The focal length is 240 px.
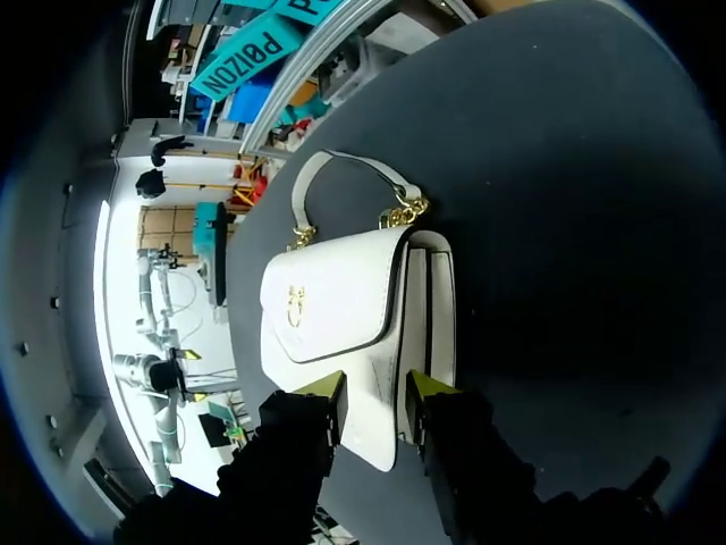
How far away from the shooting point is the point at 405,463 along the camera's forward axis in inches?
6.66

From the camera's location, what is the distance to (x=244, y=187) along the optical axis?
292.5 centimetres

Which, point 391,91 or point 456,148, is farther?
point 391,91

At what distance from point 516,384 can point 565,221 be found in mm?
91

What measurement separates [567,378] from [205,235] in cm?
173.6

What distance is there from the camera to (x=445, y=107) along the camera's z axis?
0.134 metres

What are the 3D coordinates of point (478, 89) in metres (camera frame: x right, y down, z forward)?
(0.070, -0.131, 0.113)

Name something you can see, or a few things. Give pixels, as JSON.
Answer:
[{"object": "white bag", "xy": [335, 307]}]

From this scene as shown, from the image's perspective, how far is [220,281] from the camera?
1327mm

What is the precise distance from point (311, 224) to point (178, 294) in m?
3.107

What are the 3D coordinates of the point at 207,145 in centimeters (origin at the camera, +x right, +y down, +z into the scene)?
(-239.8, -192.8, 236.7)

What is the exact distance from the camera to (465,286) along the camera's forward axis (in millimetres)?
135

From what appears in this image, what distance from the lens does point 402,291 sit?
0.106 metres

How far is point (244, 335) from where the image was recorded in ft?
1.967

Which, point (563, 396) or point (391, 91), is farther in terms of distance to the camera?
point (391, 91)

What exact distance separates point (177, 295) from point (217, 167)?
1929 millimetres

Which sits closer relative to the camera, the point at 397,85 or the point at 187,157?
the point at 397,85

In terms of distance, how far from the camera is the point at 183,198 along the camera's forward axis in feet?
7.812
